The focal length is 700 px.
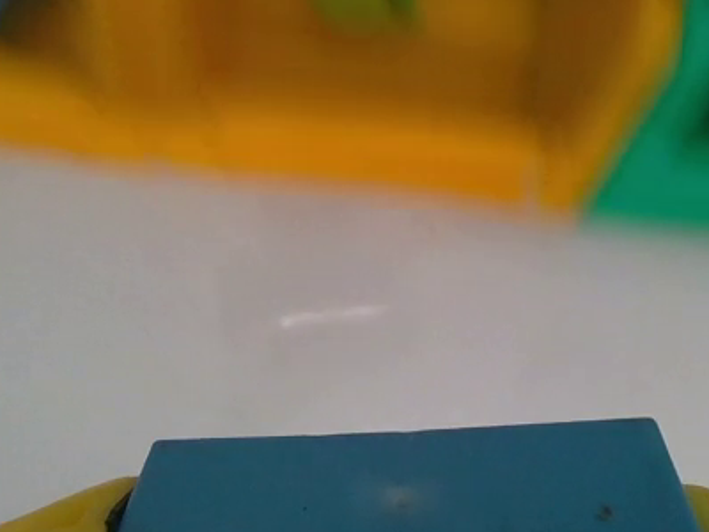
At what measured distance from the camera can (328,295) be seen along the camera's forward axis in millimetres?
232

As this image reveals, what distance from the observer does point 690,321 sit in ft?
0.793

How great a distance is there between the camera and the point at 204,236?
22.8 cm

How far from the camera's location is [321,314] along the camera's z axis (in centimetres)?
23.3

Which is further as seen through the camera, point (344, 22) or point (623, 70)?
point (344, 22)

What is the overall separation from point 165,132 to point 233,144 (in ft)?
0.058

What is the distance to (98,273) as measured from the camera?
0.743 ft

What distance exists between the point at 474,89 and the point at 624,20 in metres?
0.073

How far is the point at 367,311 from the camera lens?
9.19 inches

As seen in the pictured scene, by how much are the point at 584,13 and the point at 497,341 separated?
0.110m

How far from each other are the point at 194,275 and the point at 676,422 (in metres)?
0.177

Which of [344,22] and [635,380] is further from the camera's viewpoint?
[635,380]

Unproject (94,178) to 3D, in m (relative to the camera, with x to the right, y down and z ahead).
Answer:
(-0.081, -0.028, 0.224)

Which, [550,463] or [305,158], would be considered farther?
[305,158]

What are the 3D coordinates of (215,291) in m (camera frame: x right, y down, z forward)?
(-0.045, 0.008, 0.230)

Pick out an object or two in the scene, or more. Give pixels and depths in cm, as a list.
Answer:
- orange-yellow bin (364, 149): 19.0 cm
- blue brick (403, 502): 8.1 cm

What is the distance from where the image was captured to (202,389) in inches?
9.14

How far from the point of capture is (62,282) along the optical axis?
226 mm
